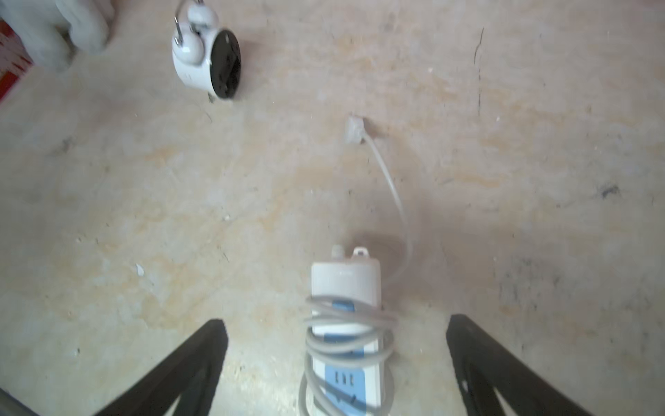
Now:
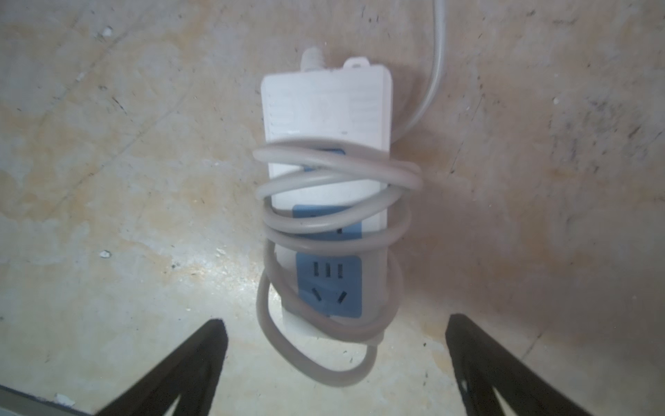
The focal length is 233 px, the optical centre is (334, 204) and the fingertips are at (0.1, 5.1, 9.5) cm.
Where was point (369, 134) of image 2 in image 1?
[367, 296]
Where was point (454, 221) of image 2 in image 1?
[435, 344]
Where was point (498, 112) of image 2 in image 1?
[457, 265]
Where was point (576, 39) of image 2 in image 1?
[501, 219]
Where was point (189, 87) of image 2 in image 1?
[266, 248]
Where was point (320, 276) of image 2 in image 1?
[339, 383]
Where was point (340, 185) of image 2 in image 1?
[351, 324]
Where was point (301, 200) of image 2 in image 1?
[329, 329]
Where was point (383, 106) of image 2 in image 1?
[375, 280]
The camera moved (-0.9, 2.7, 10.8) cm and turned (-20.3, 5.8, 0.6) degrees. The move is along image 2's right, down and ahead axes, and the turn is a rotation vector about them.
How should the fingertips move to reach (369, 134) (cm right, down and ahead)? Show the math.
Match in image 1: (367, 296)
Lens distortion: small, but non-square pixels can throw off triangulation
Depth: about 10.2 cm
Right of the camera: about 1.5 cm
Down from the camera: about -2.9 cm
From the fingertips = (right, down, depth) - fingertips = (1.5, -2.9, 10.2) - (0.1, 5.1, 9.5) = (1.4, -8.0, 0.7) cm
Between the fingers? no
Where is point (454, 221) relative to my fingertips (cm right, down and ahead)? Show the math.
Match in image 1: (435, 344)
Lens distortion: small
Without the rotation = (435, 344) rotated by (20.3, -5.8, -0.6) degrees = (398, 244)
Shift in x = 398 - 454 = -56 px
Pixels from centre = 398 - 334 = 64 px
Depth = (focal length * move right - pixels from centre * move ahead) / shift = (233 * (-0.9) - 64 * 10.8) / (-56) = (-209.7 - 691.2) / (-56) = -900.9 / (-56) = 16.1 cm
Right of the camera = (x - centre x) * depth / focal length = (454 - 334) * 16.1 / 233 = 8.3 cm
Down from the camera = (y - centre y) * depth / focal length = (221 - 204) * 16.1 / 233 = 1.2 cm
From the fingertips = (right, down, depth) - fingertips = (8.3, 1.2, 16.1) - (0.1, 5.1, 9.5) = (8.2, -3.9, 6.6) cm
Between the fingers? no
